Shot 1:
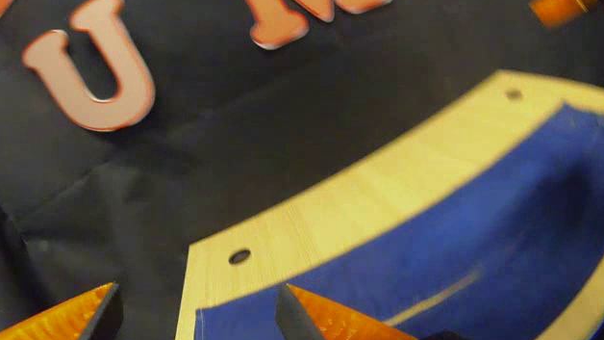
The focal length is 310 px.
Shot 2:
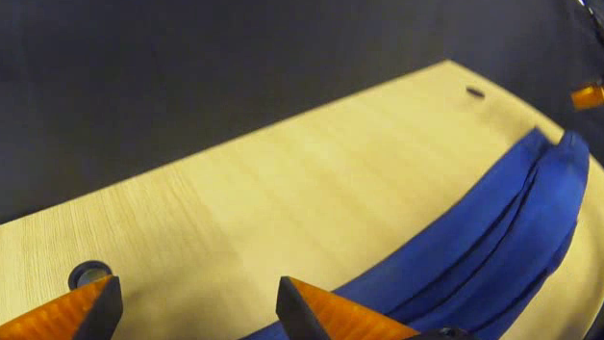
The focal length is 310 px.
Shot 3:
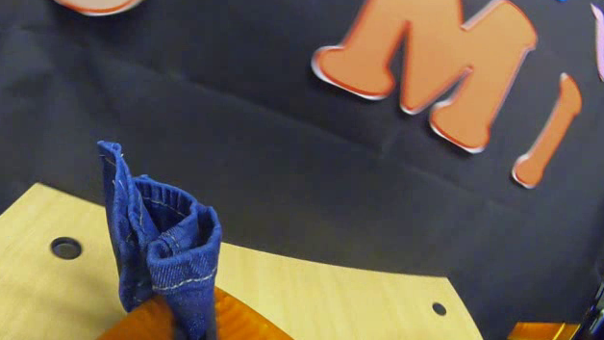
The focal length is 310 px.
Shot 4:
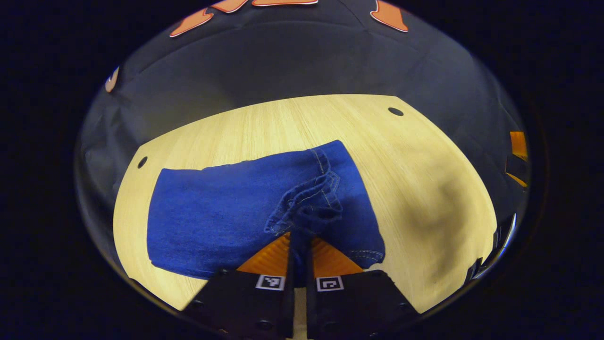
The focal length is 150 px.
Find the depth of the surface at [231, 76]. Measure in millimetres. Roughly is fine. 295
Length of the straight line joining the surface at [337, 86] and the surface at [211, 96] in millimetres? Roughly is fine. 378
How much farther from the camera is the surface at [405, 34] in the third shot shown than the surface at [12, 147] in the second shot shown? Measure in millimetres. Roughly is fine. 192
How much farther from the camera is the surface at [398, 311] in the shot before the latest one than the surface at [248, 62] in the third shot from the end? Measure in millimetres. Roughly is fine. 327
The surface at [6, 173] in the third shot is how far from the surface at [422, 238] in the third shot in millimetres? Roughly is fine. 942
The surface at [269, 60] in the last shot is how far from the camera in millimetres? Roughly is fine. 281
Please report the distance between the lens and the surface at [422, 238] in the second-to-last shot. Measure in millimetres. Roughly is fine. 681
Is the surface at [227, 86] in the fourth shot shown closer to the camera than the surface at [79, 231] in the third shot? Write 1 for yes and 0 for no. 1
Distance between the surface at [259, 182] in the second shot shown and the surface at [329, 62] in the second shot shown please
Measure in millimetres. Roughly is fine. 217
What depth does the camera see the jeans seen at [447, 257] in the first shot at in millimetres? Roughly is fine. 399
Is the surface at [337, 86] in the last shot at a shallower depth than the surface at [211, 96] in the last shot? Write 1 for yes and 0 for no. 0
